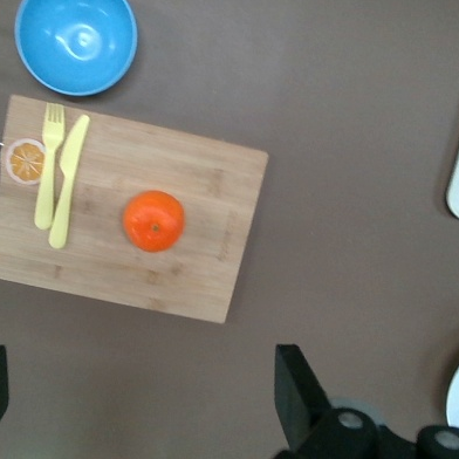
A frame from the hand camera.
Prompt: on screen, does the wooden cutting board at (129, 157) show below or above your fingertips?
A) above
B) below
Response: A

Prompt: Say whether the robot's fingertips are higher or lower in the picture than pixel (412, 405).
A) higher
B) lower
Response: A

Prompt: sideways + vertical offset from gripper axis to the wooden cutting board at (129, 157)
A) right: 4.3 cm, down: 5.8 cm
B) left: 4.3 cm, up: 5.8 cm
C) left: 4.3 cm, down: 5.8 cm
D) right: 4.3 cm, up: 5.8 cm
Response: B

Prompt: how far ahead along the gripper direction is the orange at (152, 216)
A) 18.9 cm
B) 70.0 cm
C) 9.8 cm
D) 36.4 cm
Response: D

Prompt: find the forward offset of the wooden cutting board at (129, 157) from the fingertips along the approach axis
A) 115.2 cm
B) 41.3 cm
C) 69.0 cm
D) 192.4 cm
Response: B

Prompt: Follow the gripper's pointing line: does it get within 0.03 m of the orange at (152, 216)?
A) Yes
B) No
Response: A

